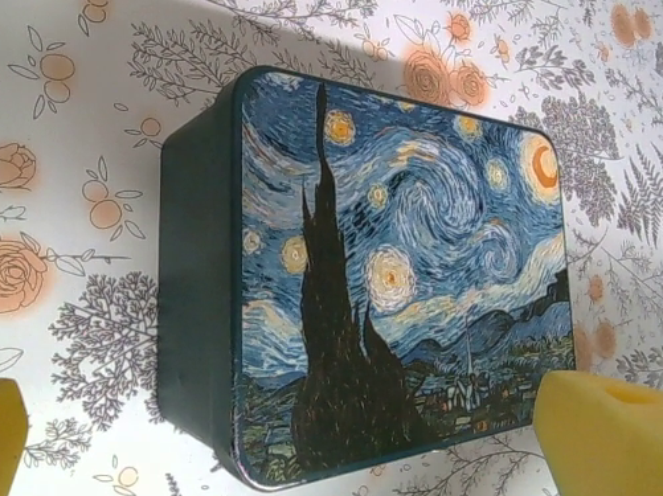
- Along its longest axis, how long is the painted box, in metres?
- Probably 0.181 metres.
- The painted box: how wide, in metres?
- Just about 0.126 metres.
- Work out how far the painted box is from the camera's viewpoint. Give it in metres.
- 0.172 metres or so.
